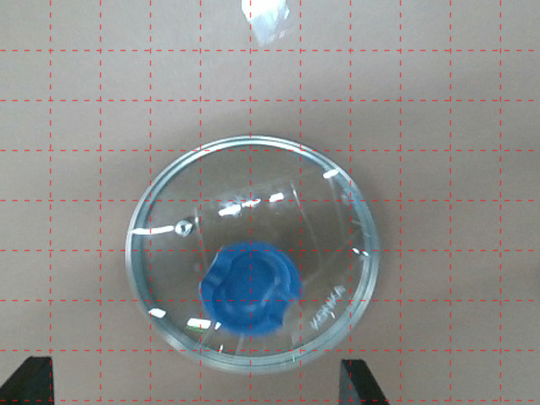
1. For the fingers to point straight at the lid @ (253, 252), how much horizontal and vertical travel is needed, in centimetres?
2.5 cm to the right, 0.8 cm up
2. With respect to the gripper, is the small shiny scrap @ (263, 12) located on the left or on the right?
Right
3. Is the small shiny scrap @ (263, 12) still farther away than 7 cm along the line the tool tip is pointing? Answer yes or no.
Yes
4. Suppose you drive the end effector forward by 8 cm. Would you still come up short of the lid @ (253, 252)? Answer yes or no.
Yes
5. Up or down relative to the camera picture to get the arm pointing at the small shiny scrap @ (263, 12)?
Up
